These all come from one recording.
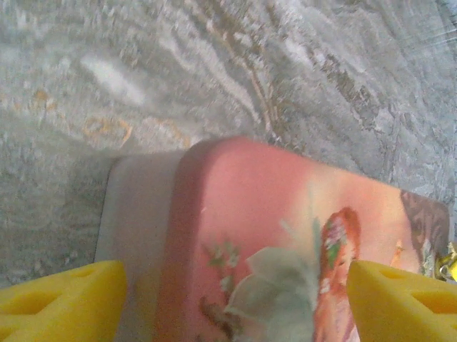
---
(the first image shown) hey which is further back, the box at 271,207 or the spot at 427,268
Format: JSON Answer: {"estimate": "spot at 427,268"}
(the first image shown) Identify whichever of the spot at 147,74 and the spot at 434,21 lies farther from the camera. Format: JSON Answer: {"estimate": "spot at 434,21"}
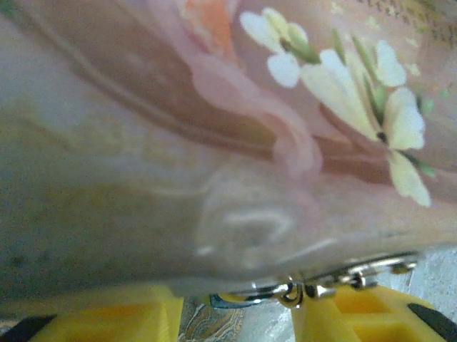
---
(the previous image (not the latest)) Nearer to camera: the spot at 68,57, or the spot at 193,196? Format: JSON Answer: {"estimate": "spot at 193,196"}
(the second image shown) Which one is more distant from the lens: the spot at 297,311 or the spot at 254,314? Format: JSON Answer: {"estimate": "spot at 254,314"}
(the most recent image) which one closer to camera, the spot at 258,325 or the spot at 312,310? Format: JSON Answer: {"estimate": "spot at 312,310"}
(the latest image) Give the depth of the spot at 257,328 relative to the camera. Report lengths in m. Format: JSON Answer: {"estimate_m": 0.111}
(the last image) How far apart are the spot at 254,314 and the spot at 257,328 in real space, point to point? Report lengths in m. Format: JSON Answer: {"estimate_m": 0.005}
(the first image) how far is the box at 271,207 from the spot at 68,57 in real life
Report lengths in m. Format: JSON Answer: {"estimate_m": 0.114}
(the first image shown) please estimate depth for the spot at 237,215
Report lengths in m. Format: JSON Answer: {"estimate_m": 0.076}
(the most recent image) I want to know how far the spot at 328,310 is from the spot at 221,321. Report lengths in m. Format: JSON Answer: {"estimate_m": 0.058}
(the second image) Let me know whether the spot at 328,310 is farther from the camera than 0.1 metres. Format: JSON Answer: {"estimate": false}
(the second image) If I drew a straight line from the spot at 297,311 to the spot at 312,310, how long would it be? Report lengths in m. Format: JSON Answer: {"estimate_m": 0.015}
